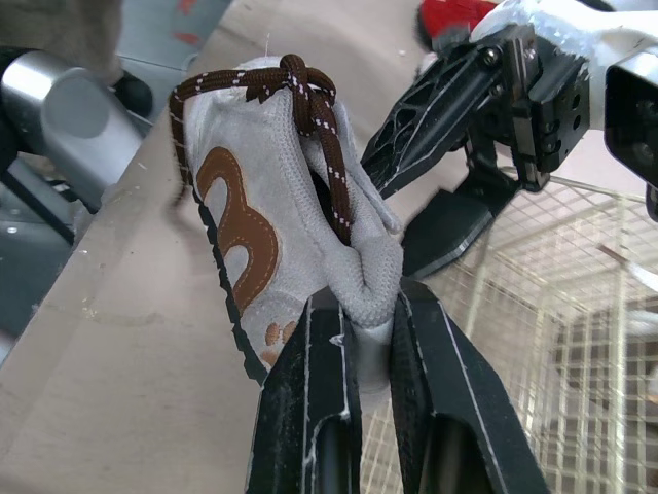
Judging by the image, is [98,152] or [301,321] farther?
[98,152]

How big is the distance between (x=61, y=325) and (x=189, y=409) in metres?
0.08

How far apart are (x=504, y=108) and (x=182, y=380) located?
217mm

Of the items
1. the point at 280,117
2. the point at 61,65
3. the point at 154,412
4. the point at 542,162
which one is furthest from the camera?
the point at 61,65

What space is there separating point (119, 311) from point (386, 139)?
0.600 feet

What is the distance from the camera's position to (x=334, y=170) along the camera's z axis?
0.11 metres

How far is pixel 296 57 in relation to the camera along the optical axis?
0.11 metres

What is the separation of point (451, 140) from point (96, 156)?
1.165 ft

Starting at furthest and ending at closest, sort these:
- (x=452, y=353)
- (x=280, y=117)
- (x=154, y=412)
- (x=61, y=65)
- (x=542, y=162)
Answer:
(x=61, y=65), (x=154, y=412), (x=542, y=162), (x=280, y=117), (x=452, y=353)

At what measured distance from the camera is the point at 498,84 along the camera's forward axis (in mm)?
144

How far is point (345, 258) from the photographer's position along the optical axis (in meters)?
0.09

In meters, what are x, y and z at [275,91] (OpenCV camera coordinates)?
(-0.014, -0.045, 0.114)

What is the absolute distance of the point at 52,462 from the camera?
20.1 centimetres

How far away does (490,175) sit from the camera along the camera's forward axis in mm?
182

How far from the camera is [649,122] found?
13.6 cm

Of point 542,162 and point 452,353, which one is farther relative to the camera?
point 542,162

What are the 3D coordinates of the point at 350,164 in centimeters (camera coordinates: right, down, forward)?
(0.7, -2.4, 11.2)

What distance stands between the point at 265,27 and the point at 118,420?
0.31 metres

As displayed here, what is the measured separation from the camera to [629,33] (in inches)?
5.33

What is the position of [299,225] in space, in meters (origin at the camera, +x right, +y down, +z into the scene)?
(-0.007, -0.007, 0.106)

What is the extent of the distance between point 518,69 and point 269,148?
3.70 inches

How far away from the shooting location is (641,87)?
13.1 cm

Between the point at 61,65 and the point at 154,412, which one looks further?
the point at 61,65
